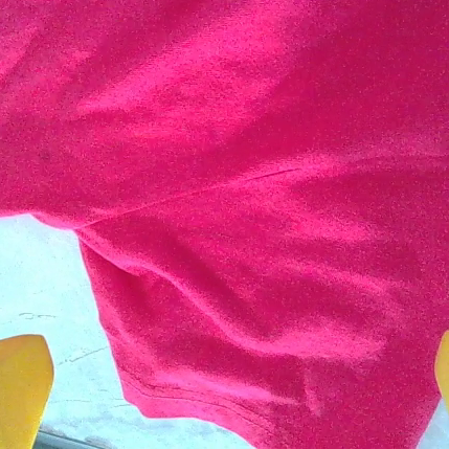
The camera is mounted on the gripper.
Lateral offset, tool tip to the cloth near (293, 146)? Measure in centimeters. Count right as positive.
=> +2.1
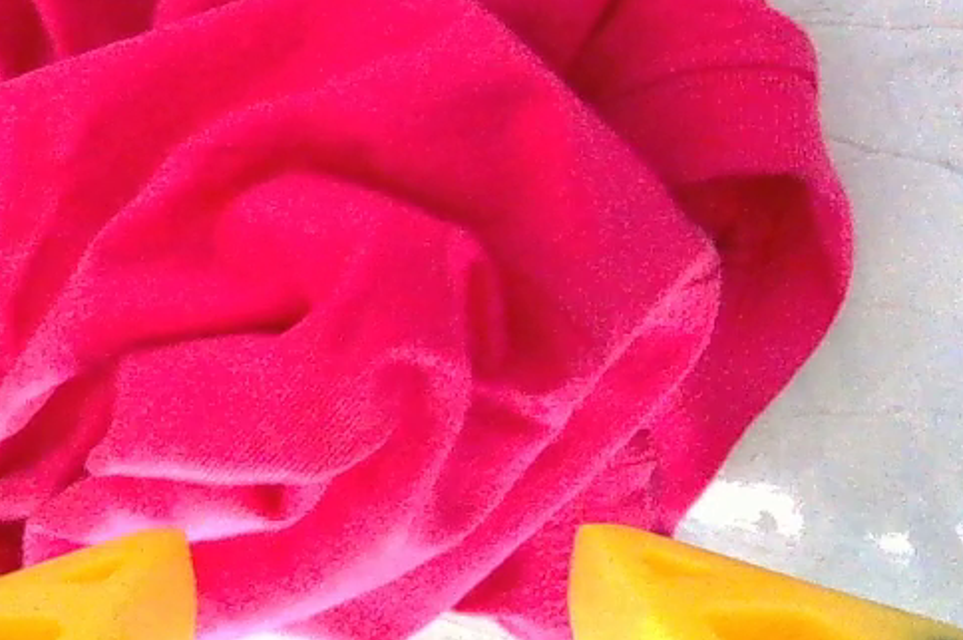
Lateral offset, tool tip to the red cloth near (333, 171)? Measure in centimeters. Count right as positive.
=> -0.7
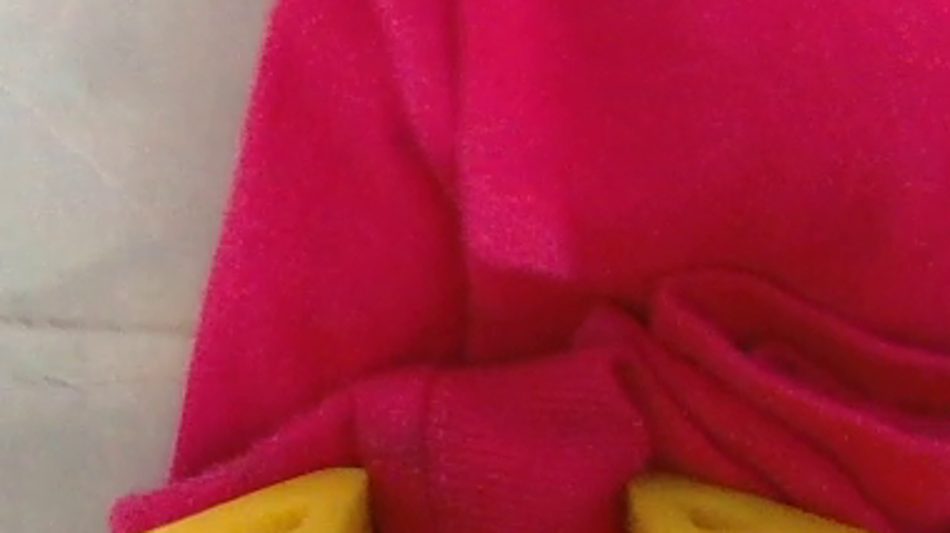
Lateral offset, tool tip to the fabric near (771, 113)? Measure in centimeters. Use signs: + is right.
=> +2.8
